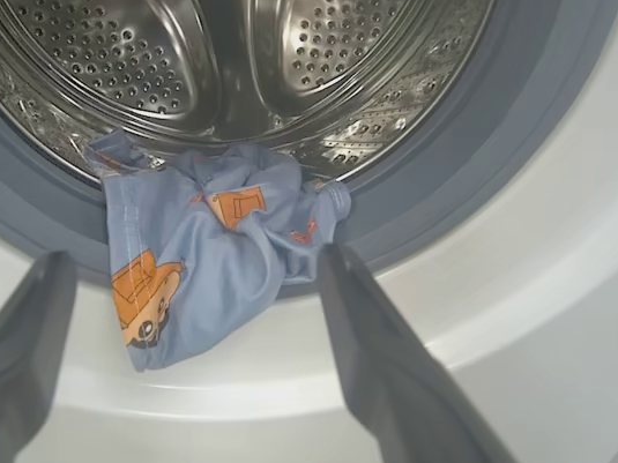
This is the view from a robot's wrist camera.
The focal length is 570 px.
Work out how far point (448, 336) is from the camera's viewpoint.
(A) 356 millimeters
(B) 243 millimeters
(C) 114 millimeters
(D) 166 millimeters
(A)
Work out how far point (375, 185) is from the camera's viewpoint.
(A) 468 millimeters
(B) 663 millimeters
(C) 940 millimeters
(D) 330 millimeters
(D)
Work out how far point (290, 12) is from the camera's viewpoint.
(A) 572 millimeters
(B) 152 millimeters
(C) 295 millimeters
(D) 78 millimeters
(A)
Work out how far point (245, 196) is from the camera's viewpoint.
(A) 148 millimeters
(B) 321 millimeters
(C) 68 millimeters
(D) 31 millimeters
(B)
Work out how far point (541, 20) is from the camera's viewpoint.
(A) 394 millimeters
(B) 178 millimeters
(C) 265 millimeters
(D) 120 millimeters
(C)
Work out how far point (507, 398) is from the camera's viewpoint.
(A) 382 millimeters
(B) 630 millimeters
(A)
